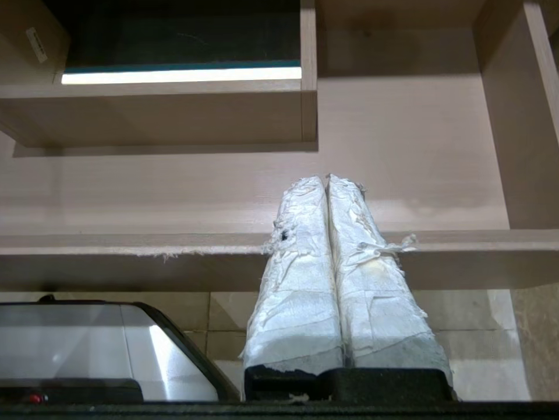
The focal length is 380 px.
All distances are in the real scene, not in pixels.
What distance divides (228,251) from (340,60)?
41.4cm

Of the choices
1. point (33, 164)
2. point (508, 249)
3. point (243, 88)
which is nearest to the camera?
point (508, 249)

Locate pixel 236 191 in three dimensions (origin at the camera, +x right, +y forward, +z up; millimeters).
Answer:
(-58, 501, 25)

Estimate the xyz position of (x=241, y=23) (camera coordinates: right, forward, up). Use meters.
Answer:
(-0.065, 0.644, 0.322)

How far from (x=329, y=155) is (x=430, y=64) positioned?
21.7 cm

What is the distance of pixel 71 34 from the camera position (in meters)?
0.632

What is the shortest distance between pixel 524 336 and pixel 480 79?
1.465 ft

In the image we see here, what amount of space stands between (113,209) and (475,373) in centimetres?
64.6

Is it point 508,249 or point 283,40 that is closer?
point 508,249

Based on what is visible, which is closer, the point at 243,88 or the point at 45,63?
the point at 243,88

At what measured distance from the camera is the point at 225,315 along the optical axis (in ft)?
2.284

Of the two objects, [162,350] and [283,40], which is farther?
[283,40]

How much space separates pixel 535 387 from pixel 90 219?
751 mm

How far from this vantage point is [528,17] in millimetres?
426

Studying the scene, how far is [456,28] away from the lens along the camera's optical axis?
22.39 inches

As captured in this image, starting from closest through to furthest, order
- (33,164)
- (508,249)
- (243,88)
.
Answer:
(508,249)
(243,88)
(33,164)

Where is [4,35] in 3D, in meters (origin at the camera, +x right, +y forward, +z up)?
(-0.356, 0.492, 0.226)

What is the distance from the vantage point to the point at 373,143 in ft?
1.682

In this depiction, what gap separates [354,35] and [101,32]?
434mm

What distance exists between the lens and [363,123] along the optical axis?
0.525m

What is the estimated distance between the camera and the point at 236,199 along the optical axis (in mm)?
498

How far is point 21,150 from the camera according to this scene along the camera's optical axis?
1.788ft

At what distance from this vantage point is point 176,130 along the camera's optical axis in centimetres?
49.2
